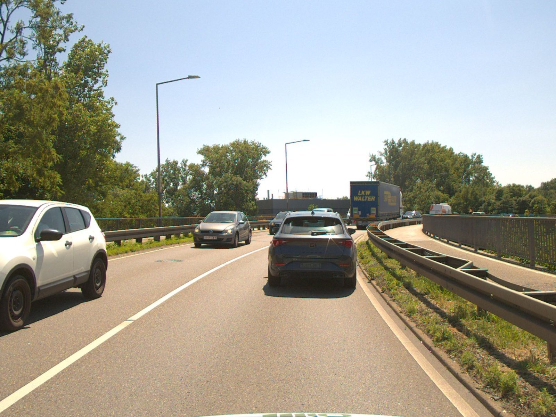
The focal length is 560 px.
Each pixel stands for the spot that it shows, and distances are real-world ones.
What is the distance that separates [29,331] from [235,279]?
5651 mm

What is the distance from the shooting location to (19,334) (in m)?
6.69

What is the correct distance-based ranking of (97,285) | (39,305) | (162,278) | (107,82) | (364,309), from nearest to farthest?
(39,305)
(364,309)
(97,285)
(162,278)
(107,82)

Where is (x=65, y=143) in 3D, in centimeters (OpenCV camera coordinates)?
(-829, -242, 2188)

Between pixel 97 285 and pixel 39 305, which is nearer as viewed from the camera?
pixel 39 305

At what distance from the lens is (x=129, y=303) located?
901 cm

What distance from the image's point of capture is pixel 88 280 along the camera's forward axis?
9.07 meters

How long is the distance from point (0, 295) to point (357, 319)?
4.55m

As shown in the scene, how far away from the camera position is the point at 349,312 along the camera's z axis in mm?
8316

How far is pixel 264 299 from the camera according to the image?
9416mm

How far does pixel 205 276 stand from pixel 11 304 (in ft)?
20.0

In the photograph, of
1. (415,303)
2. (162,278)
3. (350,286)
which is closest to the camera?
(415,303)

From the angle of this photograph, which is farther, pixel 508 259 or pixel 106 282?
pixel 508 259

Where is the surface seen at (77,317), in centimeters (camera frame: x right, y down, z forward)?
(-282, 146, 790)

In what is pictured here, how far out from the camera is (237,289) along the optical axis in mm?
10623

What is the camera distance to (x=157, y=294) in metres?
9.91

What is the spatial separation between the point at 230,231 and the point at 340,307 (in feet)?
47.7

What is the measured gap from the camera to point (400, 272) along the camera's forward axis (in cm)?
1163

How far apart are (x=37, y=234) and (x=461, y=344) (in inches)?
250

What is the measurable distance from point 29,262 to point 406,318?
5.01m

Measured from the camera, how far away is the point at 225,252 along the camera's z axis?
20.3 metres

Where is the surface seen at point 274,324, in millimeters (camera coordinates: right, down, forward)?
(-54, 1441, 7330)

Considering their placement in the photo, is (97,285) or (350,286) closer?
(97,285)
